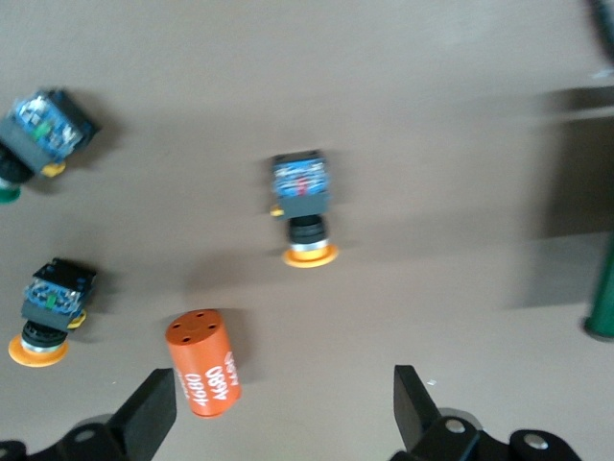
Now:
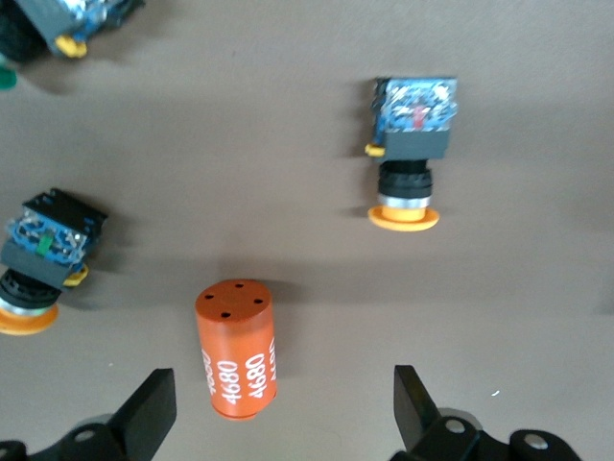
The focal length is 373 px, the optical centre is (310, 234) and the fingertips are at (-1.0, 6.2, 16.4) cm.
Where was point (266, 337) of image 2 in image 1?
[221, 353]
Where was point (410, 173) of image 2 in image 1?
[306, 225]
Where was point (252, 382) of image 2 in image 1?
[214, 388]
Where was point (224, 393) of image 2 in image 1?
[194, 398]
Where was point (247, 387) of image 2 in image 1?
[211, 392]
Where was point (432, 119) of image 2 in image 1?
[312, 186]
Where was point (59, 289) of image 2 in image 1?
[65, 331]
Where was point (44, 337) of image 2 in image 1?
[59, 366]
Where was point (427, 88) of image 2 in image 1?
[304, 166]
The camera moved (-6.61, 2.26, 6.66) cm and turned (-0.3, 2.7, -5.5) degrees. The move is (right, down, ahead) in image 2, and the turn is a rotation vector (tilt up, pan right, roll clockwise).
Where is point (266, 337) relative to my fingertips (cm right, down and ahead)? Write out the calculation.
Same point in image 1: (221, 353)
Lens distortion: small
Without the rotation = (221, 353) rotated by (0.3, -2.7, 5.5) degrees = (191, 342)
Shift in x = 191 − 266 = -75 px
Pixels from centre = 191 − 310 = -119 px
Depth = (focal length × move right − pixels from centre × move ahead) ÷ shift = (373 × (-6.61) − (-119) × 6.66) ÷ (-75) = (-2465.53 − (-792.54)) ÷ (-75) = -1672.99 ÷ (-75) = 22.3 cm
Right of the camera = (x − centre x) × depth ÷ focal length = (266 − 310) × 22.3 ÷ 373 = -2.6 cm
Down from the camera = (y − centre y) × depth ÷ focal length = (337 − 234) × 22.3 ÷ 373 = 6.2 cm
Offset = (right, down, depth) − fingertips = (-2.6, 6.2, 22.3) − (-1.0, 6.2, 16.4) = (-1.6, 0.0, 5.9) cm
Between the fingers? no
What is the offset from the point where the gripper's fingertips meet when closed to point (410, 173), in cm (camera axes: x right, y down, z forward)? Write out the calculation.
Same point in image 1: (306, 225)
Lens distortion: small
Without the rotation = (306, 225) rotated by (0.3, -2.7, 5.5) degrees = (289, 222)
Shift in x = 289 − 410 = -121 px
Pixels from centre = 289 − 310 = -21 px
Depth = (focal length × move right − pixels from centre × move ahead) ÷ shift = (373 × (-6.61) − (-21) × 6.66) ÷ (-121) = (-2465.53 − (-139.86)) ÷ (-121) = -2325.67 ÷ (-121) = 19.2 cm
Right of the camera = (x − centre x) × depth ÷ focal length = (410 − 310) × 19.2 ÷ 373 = 5.1 cm
Down from the camera = (y − centre y) × depth ÷ focal length = (173 − 234) × 19.2 ÷ 373 = -3.1 cm
Offset = (right, down, depth) − fingertips = (5.1, -3.1, 19.2) − (-1.0, 6.2, 16.4) = (6.1, -9.3, 2.8) cm
Between the fingers? no
